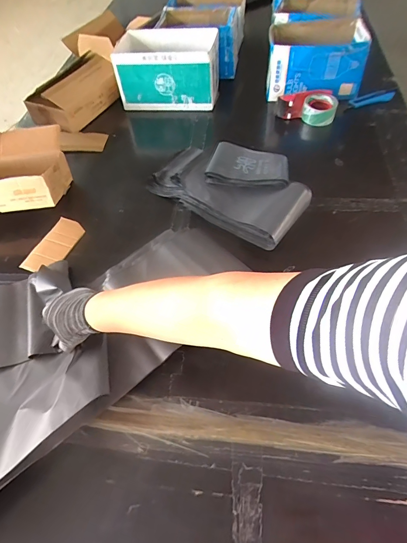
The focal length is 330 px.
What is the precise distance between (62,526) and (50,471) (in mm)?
74

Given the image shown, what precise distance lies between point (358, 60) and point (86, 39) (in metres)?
0.914

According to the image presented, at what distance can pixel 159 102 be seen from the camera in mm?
1112

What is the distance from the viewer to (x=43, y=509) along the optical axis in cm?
45.4

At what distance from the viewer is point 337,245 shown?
754mm

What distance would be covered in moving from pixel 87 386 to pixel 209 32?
3.708 ft

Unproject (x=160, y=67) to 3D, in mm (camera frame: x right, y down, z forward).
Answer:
(-135, -633, 1015)

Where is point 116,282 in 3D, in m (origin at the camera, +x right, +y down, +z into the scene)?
(-0.177, 0.023, 0.664)

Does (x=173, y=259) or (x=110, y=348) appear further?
(x=173, y=259)

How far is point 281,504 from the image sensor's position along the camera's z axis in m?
0.440

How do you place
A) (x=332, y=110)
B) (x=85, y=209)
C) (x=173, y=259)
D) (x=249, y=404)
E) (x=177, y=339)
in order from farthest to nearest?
(x=332, y=110), (x=85, y=209), (x=173, y=259), (x=249, y=404), (x=177, y=339)

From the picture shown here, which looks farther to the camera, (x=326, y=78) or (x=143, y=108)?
(x=143, y=108)

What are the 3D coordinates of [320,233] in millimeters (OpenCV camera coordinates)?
(274, -89, 767)

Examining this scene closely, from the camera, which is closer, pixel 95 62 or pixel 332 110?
pixel 332 110

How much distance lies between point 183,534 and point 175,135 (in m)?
1.122

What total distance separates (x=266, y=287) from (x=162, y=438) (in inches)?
12.38

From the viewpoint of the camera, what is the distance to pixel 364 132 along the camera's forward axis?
93.5 cm

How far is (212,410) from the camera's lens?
0.525 m

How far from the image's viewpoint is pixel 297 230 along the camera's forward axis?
77.7cm

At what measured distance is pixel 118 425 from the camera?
514 mm

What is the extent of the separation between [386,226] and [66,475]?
77.2 centimetres

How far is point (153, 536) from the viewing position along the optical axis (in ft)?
1.414

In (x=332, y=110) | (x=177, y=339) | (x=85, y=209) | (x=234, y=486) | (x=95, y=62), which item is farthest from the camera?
(x=95, y=62)
